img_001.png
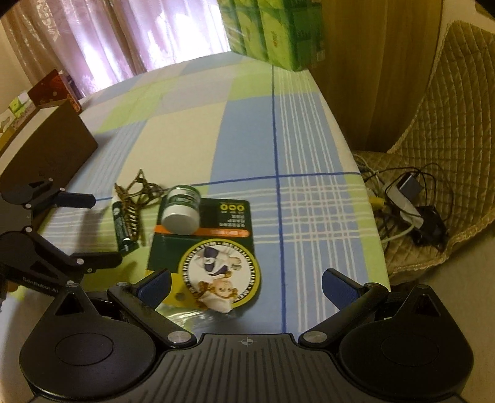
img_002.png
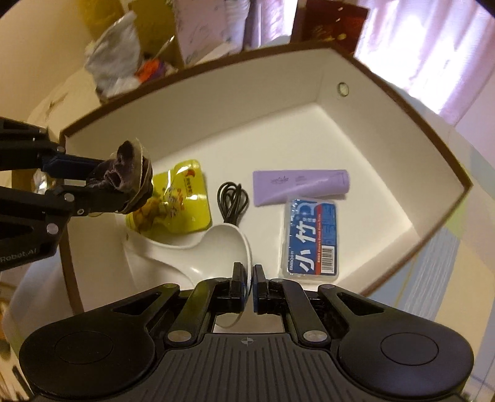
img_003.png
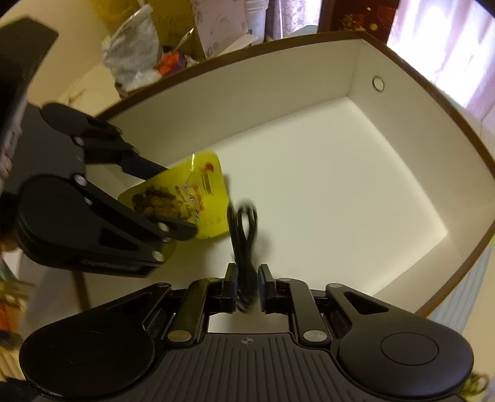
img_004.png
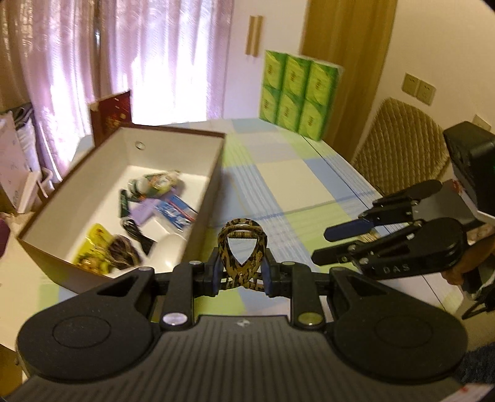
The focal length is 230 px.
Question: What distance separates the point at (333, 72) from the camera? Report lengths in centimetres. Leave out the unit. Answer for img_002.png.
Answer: 24.9

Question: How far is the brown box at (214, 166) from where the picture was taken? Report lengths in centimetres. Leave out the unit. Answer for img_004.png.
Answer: 37.1

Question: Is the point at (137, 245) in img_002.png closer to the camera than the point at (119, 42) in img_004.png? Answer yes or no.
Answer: yes

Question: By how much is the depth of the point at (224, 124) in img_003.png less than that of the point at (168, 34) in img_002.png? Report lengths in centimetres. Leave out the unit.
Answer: 46.5

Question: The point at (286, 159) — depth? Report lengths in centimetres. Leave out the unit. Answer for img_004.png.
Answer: 62.7

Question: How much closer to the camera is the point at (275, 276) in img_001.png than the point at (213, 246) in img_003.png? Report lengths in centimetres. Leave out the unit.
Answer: 4.3

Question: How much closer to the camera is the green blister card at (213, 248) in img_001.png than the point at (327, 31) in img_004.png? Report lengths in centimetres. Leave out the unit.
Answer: 45.7

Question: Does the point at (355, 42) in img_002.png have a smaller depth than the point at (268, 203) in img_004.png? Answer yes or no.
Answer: yes

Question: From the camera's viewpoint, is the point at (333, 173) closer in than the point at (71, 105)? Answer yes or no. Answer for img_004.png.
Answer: yes

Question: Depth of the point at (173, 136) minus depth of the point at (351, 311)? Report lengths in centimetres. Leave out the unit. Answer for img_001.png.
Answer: 24.7

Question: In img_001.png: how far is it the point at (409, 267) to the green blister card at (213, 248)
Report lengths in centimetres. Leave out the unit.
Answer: 52.0

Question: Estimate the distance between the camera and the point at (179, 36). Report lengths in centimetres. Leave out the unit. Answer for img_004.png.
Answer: 113.7

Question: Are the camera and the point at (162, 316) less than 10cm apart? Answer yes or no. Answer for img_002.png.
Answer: yes

